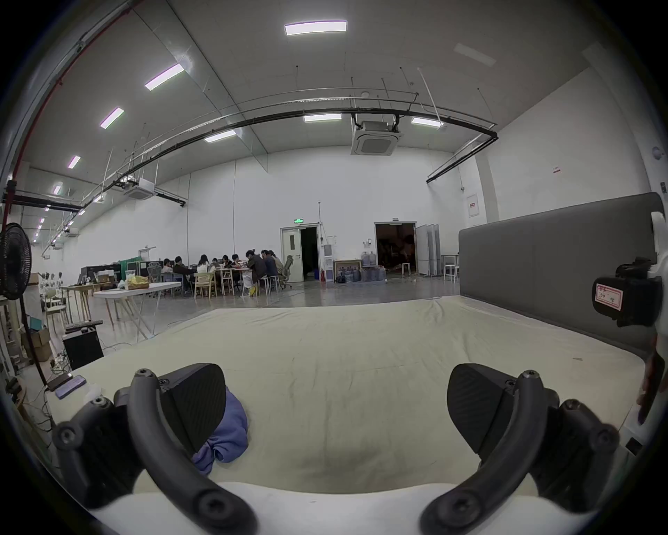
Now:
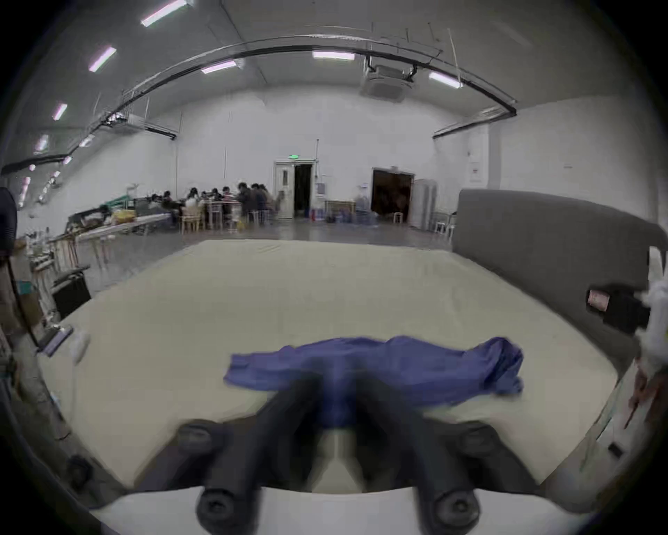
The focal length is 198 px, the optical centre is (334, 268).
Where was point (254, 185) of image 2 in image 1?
[263, 251]
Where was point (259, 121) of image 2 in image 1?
[263, 188]
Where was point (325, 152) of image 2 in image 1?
[327, 213]
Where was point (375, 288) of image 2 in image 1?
[384, 348]
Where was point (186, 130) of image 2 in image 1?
[194, 197]
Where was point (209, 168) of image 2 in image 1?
[218, 234]
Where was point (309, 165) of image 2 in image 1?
[314, 228]
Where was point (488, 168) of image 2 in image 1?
[483, 198]
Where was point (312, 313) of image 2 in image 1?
[321, 380]
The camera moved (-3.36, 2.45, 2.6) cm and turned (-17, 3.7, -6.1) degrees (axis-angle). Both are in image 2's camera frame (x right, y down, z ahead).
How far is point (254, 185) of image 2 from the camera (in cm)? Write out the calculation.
Same point in image 1: (263, 251)
Lens distortion: too large to triangulate
Depth by eye ≈ 483.0 cm
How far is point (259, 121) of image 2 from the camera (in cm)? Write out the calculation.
Same point in image 1: (263, 188)
Lens distortion: too large to triangulate
Depth by eye ≈ 556.8 cm
